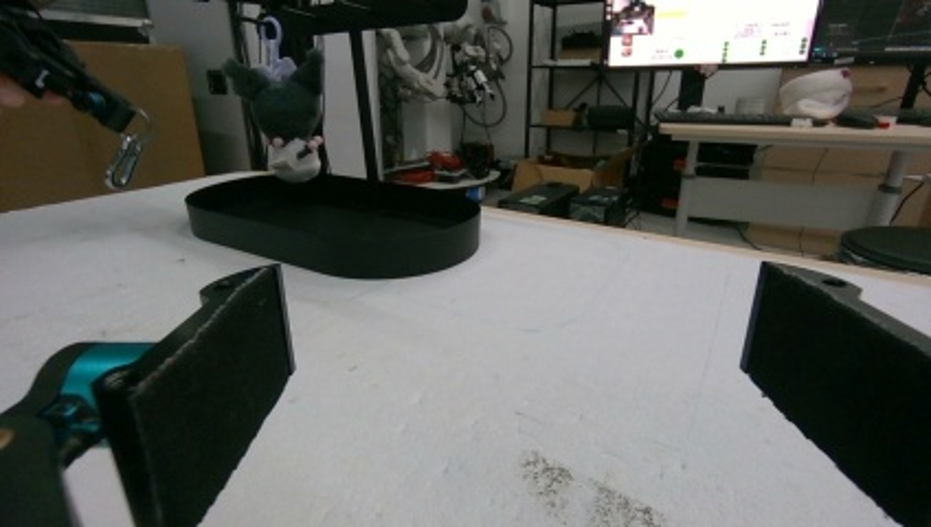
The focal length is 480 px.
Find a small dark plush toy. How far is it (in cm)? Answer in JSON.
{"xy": [282, 93], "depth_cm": 46.5}
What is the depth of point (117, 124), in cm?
39.5
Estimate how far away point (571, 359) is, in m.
0.242
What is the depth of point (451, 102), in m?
2.944
